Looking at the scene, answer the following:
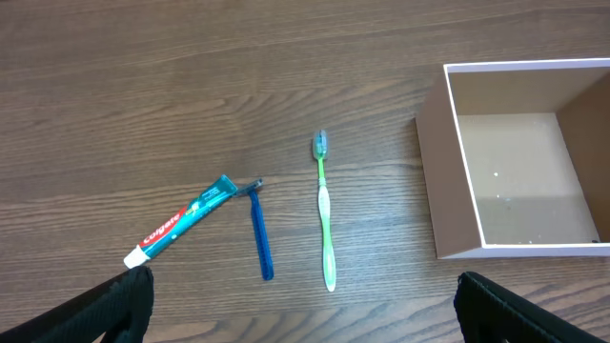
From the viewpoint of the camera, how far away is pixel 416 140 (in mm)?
398

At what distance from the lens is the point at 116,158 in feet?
1.33

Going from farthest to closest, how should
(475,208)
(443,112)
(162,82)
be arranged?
(162,82), (443,112), (475,208)

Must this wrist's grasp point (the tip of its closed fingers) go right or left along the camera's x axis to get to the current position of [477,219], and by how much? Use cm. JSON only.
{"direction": "right", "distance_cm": 14.4}

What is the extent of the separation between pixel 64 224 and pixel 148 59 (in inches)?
10.16

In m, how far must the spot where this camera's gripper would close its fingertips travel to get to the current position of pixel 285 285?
0.26

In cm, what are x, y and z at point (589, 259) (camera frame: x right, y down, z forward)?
(31.2, 9.6, 33.7)

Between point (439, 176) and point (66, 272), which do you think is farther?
point (66, 272)

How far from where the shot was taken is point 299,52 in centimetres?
45.8

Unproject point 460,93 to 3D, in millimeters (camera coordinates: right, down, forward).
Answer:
(178, -90, 354)

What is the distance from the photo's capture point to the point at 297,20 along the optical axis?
1.579ft

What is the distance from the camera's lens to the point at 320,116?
417mm

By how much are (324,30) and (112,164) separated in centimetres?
35.5

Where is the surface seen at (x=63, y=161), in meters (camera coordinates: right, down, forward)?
(-0.323, -0.014, 0.409)

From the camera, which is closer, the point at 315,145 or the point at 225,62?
the point at 315,145

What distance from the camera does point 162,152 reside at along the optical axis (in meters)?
0.41

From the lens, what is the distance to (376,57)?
1.472 feet

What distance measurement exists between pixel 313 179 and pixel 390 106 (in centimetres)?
14.8

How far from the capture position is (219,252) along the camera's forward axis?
1.170 ft

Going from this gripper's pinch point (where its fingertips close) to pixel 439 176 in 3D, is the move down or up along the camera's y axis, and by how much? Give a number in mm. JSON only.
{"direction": "up", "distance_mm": 29}

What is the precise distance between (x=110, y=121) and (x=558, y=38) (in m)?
0.65

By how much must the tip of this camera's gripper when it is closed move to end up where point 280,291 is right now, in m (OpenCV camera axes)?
(-0.026, 0.097, 0.244)

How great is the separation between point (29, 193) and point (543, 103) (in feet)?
2.17

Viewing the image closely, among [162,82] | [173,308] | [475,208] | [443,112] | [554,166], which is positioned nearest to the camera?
[475,208]

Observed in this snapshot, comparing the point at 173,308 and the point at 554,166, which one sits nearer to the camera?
the point at 173,308

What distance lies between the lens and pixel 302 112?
42.0cm

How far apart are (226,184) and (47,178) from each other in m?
0.24
